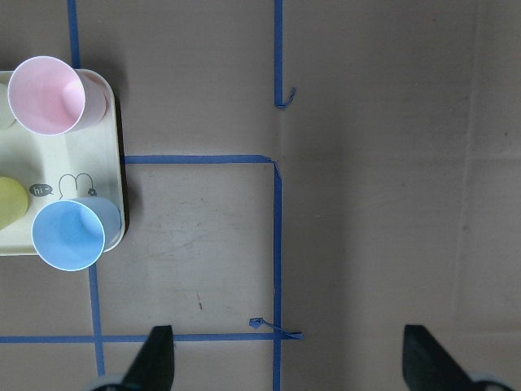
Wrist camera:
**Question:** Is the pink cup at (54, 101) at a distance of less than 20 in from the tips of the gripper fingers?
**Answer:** yes

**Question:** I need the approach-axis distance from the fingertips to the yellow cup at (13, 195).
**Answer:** 11.1 in

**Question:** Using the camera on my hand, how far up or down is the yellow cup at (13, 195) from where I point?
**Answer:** up 1.1 in

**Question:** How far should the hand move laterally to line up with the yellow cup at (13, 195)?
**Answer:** left 12.1 in

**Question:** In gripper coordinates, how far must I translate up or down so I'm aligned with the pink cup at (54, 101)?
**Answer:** up 5.4 in

